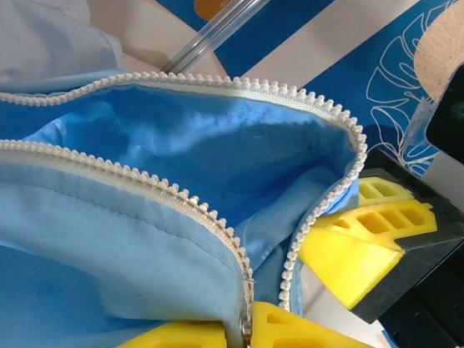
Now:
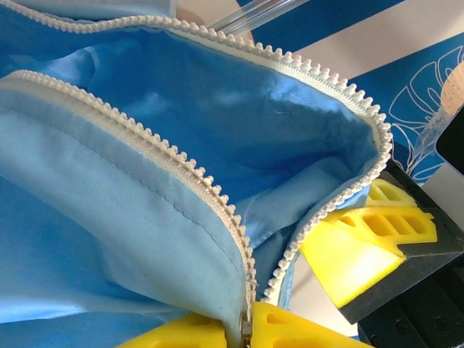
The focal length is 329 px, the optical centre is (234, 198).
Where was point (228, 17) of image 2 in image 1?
[188, 45]
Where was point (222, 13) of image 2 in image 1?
[181, 43]
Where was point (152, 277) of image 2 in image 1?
moved
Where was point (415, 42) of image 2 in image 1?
[375, 21]
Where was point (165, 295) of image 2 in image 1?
moved
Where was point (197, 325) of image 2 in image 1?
on the gripper
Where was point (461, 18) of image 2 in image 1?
out of view
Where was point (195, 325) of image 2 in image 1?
on the gripper
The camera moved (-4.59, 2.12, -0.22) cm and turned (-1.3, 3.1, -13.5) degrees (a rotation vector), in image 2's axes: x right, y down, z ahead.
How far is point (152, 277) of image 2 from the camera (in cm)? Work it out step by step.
Same point in image 1: it moved, so can't triangulate
Estimated depth ≈ 8.3 cm
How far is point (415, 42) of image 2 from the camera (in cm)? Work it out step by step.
Same point in image 1: (375, 21)
Lens distortion: small
Without the rotation = (375, 21) rotated by (1.3, -3.1, 13.5) degrees = (393, 51)
Disparity in x = 393 − 415 = -22 px
Pixels from centre = 393 − 234 = 159 px
Depth = (focal length × move right − pixels from centre × move ahead) ÷ disparity = (329 × (-4.59) − 159 × (-0.22)) ÷ (-22) = (-1510.11 − (-34.98)) ÷ (-22) = -1475.13 ÷ (-22) = 67.1 cm
